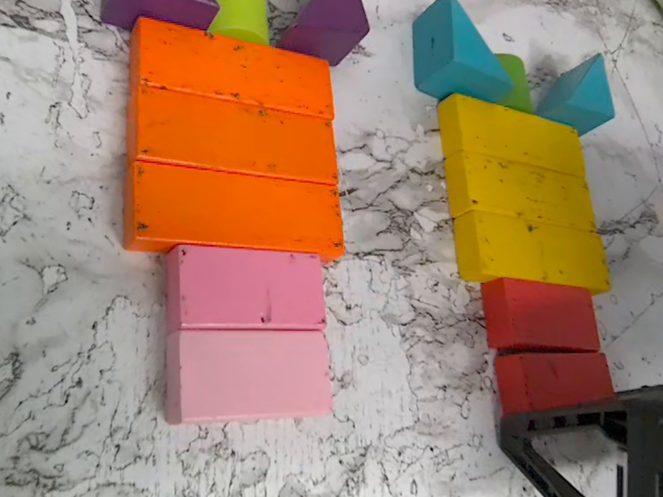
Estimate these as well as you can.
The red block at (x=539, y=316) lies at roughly 11.3 in from the camera.
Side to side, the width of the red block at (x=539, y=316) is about 1.2 in.
